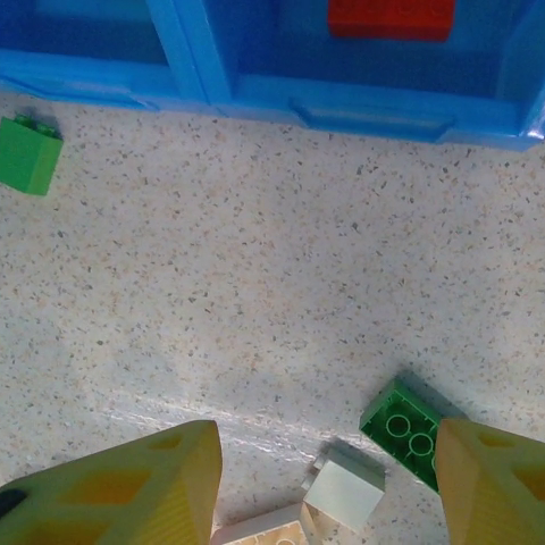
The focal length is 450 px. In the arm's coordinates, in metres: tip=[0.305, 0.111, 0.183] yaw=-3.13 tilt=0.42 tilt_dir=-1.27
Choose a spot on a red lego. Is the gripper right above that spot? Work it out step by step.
Red lego: pixel (399, 19)
Spot straight below the gripper: (362, 318)
Error right in the image ≈ 0.021 m
Error up in the image ≈ 0.157 m
Image right, in the arm's axes = (cos(yaw), sin(yaw)) = (cos(-3.13), sin(-3.13)) = (-1.000, -0.012)
Image up, in the arm's axes = (-sin(yaw), cos(yaw)) = (0.012, -1.000)
Move = error right × image right + error up × image up = 0.021 × (-1.000, -0.012) + 0.157 × (0.012, -1.000) = (-0.019, -0.157) m
Goal = tip + move = (0.305, 0.111) + (-0.019, -0.157) = (0.286, -0.046) m
Length of the move = √((-0.019)² + (-0.157)²) = 0.158 m
Lined up (within 0.02 m)? 0.158 ≥ 0.02, so no
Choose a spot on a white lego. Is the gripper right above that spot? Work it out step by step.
White lego: pixel (345, 491)
Spot straight below the gripper: (362, 318)
Error right in the image ≈ -0.009 m
Error up in the image ≈ -0.100 m
Image right, in the arm's axes = (cos(yaw), sin(yaw)) = (cos(-3.13), sin(-3.13)) = (-1.000, -0.012)
Image up, in the arm's axes = (-sin(yaw), cos(yaw)) = (0.012, -1.000)
Move = error right × image right + error up × image up = -0.009 × (-1.000, -0.012) + (-0.100) × (0.012, -1.000) = (0.008, 0.100) m
Goal = tip + move = (0.305, 0.111) + (0.008, 0.100) = (0.313, 0.211) m
Length of the move = √(0.008² + 0.100²) = 0.100 m
Lined up (within 0.02 m)? 0.100 ≥ 0.02, so no
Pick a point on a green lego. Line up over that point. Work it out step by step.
Green lego: pixel (27, 147)
Spot straight below the gripper: (362, 318)
Error right in the image ≈ -0.200 m
Error up in the image ≈ 0.104 m
Image right, in the arm's axes = (cos(yaw), sin(yaw)) = (cos(-3.13), sin(-3.13)) = (-1.000, -0.012)
Image up, in the arm's axes = (-sin(yaw), cos(yaw)) = (0.012, -1.000)
Move = error right × image right + error up × image up = -0.200 × (-1.000, -0.012) + 0.104 × (0.012, -1.000) = (0.201, -0.102) m
Goal = tip + move = (0.305, 0.111) + (0.201, -0.102) = (0.506, 0.009) m
Length of the move = √(0.201² + (-0.102)²) = 0.225 m
Lined up before the move (within 0.02 m)? 0.225 ≥ 0.02, so no
